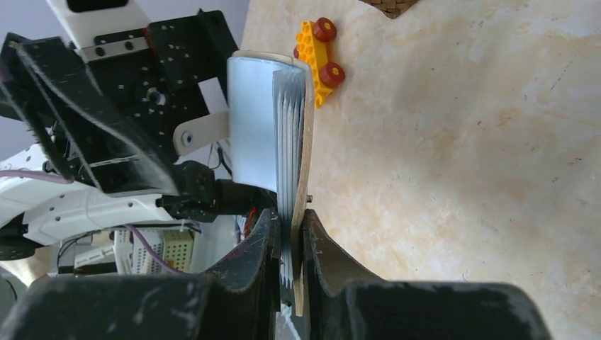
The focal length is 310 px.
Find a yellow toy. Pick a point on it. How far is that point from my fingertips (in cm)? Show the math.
Where the fingertips would meet: at (292, 214), depth ~ 14.9 cm
Yellow toy: at (316, 35), depth ~ 36.7 cm
Ahead = object depth - fingertip depth = 36.7 - 14.9 = 21.8 cm
Right of the fingertips ~ 2.3 cm
Down from the fingertips ~ -18.4 cm
Distance = sqrt(ahead**2 + right**2 + down**2) = sqrt(21.8**2 + 2.3**2 + (-18.4)**2) = 28.6 cm
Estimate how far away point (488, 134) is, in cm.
21.4
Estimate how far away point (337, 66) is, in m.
0.352
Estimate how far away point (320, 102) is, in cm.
36.1
